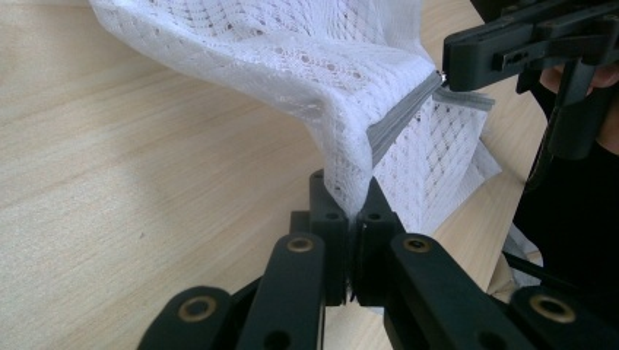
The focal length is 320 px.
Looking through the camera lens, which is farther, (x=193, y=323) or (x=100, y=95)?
(x=100, y=95)

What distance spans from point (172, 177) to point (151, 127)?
24 mm

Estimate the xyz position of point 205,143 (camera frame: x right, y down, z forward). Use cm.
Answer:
(-4.9, -1.5, 14.7)

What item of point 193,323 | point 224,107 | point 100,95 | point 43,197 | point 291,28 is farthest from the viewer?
point 291,28

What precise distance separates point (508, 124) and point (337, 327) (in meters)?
0.357

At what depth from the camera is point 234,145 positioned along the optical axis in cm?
15.6

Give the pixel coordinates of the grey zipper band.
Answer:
(397, 124)

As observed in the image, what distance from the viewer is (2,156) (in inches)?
4.10

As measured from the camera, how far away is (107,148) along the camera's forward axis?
12.3cm

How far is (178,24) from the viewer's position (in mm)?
150

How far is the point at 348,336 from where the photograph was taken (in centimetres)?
15.7

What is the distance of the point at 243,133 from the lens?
0.530 ft

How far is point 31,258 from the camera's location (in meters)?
0.100

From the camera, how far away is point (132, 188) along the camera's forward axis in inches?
4.85

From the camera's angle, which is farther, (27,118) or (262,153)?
(262,153)

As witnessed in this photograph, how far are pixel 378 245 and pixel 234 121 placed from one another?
108mm

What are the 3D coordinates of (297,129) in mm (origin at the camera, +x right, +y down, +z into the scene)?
(-7, -27, 183)

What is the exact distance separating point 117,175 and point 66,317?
0.164ft
